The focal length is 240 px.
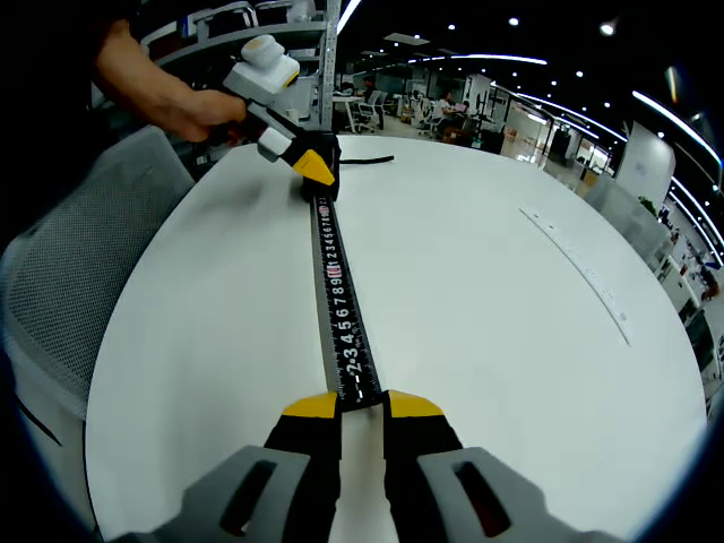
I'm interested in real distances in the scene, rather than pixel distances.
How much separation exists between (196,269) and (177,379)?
0.371 feet

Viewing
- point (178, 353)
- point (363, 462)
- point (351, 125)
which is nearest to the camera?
point (363, 462)

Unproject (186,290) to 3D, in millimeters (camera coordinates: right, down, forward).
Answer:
(-163, 10, 171)

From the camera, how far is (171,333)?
0.139 meters

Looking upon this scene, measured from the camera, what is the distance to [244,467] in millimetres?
45

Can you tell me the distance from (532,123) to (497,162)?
572.9 cm

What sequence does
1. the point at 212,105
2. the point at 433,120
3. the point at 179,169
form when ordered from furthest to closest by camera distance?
the point at 433,120 → the point at 179,169 → the point at 212,105

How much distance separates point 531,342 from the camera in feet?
0.536

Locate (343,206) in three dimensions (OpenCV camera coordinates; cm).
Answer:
(-2.9, -8.9, 28.3)

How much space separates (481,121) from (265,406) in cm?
526.5

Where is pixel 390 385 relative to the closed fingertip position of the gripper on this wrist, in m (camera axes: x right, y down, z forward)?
(0.011, 0.004, 0.012)

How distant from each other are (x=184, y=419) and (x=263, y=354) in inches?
2.95

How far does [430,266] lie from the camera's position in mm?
218

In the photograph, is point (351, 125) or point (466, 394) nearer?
point (466, 394)

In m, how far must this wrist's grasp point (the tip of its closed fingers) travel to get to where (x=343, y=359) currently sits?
0.024

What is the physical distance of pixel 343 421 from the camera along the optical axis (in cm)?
11.7

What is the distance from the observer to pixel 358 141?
54.1 centimetres

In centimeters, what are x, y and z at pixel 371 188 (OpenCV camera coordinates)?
(0.7, -13.1, 32.8)

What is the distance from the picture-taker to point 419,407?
8.6 cm

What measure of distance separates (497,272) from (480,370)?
11.8cm

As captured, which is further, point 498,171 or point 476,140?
point 476,140

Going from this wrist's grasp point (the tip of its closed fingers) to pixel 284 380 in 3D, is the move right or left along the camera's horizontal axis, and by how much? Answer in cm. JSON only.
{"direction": "left", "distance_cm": 5.5}

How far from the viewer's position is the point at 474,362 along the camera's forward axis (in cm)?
15.1

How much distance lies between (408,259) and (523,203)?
0.340 meters

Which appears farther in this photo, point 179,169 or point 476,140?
point 476,140

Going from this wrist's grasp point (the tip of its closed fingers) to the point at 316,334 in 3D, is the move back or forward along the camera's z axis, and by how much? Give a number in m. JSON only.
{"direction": "forward", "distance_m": 0.033}

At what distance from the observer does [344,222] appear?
10.13 inches
